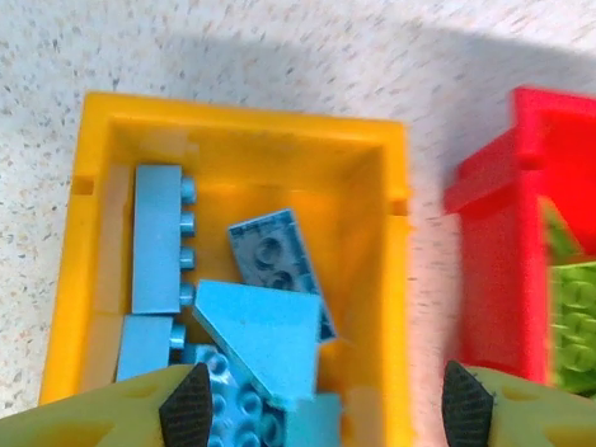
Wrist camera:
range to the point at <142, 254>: 20.9 centimetres
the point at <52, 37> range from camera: 25.9 centimetres
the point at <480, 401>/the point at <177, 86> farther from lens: The point at <177, 86>
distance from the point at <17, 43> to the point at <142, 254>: 14.0 centimetres
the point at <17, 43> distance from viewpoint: 25.6 centimetres
